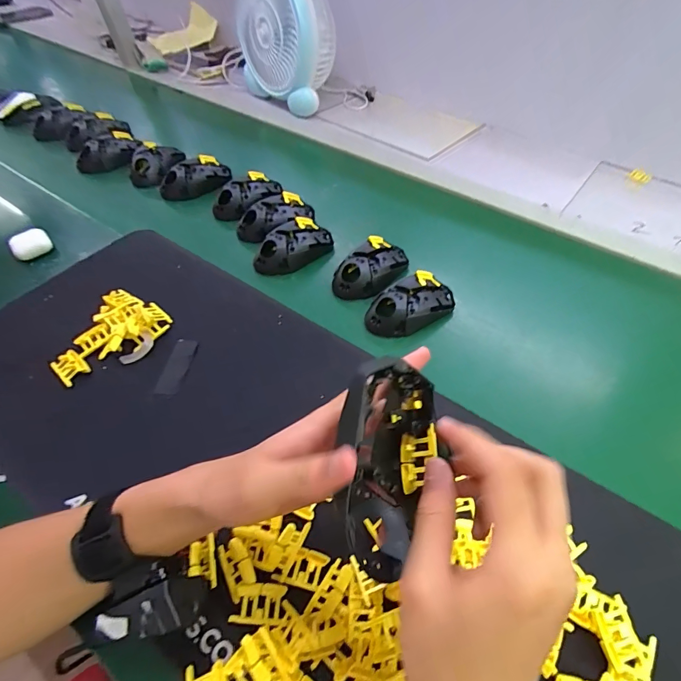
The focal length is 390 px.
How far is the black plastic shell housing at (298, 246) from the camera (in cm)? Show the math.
Endpoints: (255, 271), (329, 231)
Physical span ≈ 11.8 cm
Apparent span = √((329 − 255)² + (271 − 231)²) = 84 px
Distance = focal length × physical span / apparent span = 390 × 11.8 / 84 = 54.8 cm
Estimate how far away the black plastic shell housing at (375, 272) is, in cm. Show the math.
Endpoints: (338, 299), (396, 245)
Physical span ≈ 10.6 cm
Apparent span = √((396 − 338)² + (299 − 245)²) = 79 px
Distance = focal length × physical span / apparent span = 390 × 10.6 / 79 = 52.3 cm
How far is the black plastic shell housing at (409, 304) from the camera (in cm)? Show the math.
Endpoints: (366, 329), (447, 287)
Physical span ≈ 11.4 cm
Apparent span = √((447 − 366)² + (329 − 287)²) = 91 px
Distance = focal length × physical span / apparent span = 390 × 11.4 / 91 = 48.9 cm
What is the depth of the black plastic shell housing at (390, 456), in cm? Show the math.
Endpoints: (375, 358), (396, 581)
Physical span ≈ 13.4 cm
Apparent span = √((396 − 375)² + (581 − 358)²) = 224 px
Distance = focal length × physical span / apparent span = 390 × 13.4 / 224 = 23.3 cm
